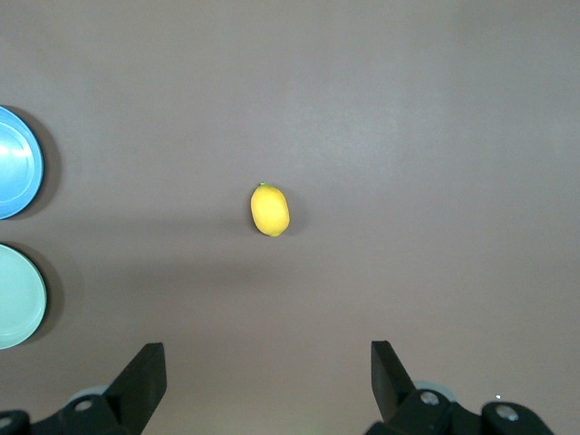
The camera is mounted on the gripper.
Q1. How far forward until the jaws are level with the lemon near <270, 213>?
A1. Close to 408 millimetres.

